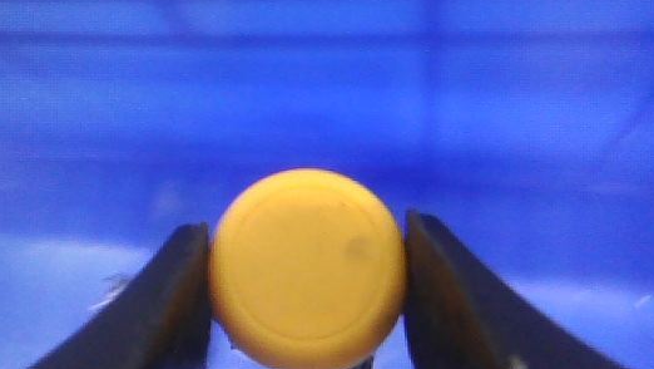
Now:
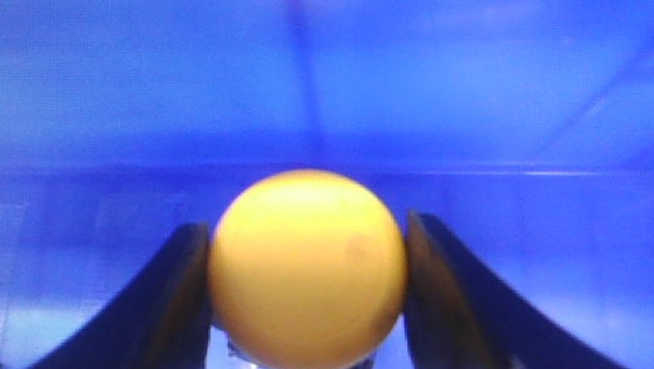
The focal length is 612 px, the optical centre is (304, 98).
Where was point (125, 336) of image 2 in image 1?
on the gripper
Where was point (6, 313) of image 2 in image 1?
hidden
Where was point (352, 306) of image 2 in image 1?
moved
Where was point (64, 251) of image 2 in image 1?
hidden
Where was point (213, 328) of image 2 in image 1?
on the gripper
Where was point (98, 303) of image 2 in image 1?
hidden
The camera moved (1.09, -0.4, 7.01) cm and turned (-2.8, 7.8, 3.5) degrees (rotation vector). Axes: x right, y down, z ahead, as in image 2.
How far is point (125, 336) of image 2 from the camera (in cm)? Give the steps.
In image 1: it moves with the camera, so can't triangulate
Depth: about 7.7 cm
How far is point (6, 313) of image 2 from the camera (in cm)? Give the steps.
In image 1: hidden, so can't triangulate
Depth: about 18.0 cm
